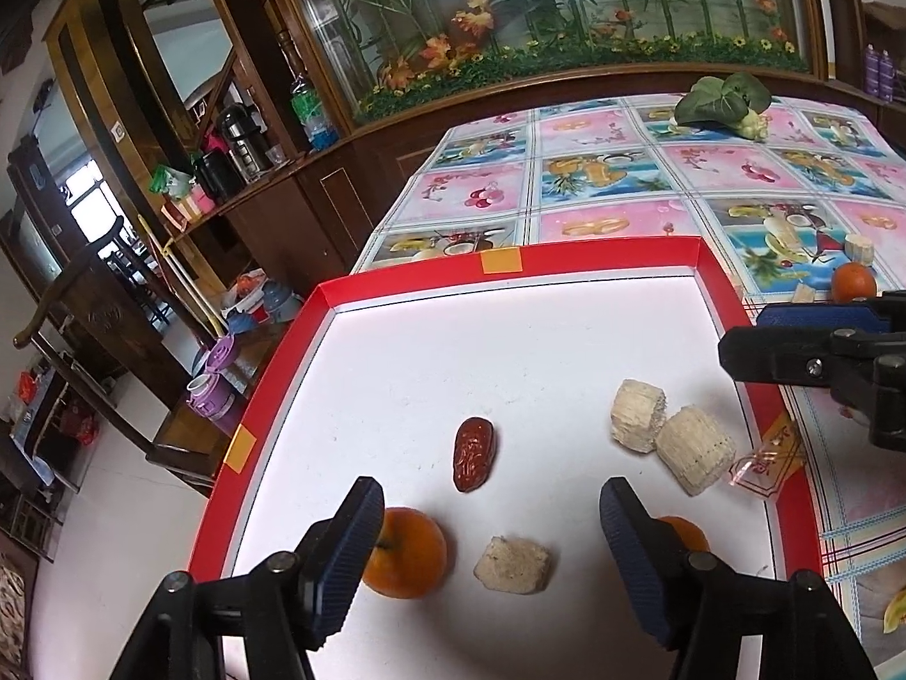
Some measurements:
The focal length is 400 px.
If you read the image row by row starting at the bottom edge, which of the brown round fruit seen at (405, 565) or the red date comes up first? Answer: the brown round fruit
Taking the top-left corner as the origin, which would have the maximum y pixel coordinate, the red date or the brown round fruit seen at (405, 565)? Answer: the brown round fruit
